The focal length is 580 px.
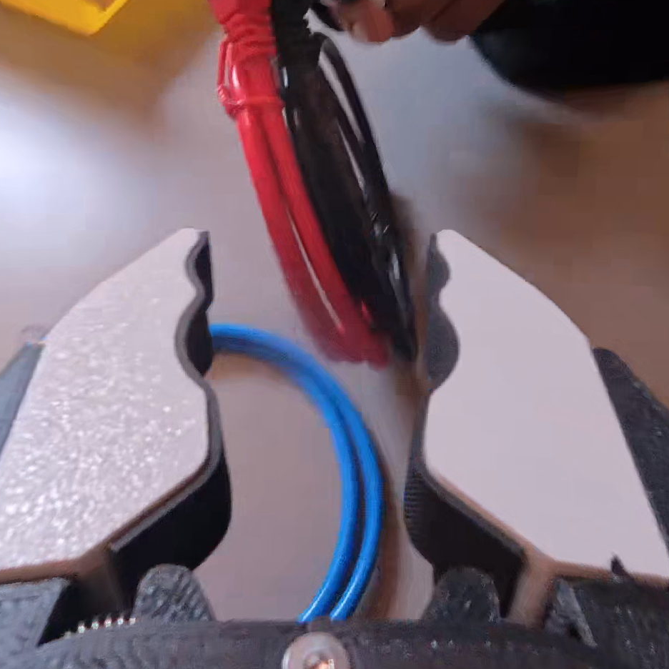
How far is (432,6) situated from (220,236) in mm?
138

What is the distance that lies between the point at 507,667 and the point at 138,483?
44 millimetres

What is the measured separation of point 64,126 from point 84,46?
0.061 metres

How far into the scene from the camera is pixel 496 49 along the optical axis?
320 millimetres

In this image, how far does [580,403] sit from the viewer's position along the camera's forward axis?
8.4cm

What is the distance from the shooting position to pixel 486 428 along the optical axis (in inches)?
3.16

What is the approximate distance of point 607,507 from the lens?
71 millimetres

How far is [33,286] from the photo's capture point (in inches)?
9.84

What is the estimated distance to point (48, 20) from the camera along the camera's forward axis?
0.316 meters

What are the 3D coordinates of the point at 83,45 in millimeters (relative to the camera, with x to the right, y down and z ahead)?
(-145, -168, 312)

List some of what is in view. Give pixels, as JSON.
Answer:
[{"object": "blue cord", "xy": [347, 466]}, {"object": "red cord", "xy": [274, 169]}, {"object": "black cord", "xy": [340, 176]}]

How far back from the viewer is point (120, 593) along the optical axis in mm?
68

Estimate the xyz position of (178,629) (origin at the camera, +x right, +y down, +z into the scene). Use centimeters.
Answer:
(-1.4, 2.6, 5.5)

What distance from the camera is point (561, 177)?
0.302 metres
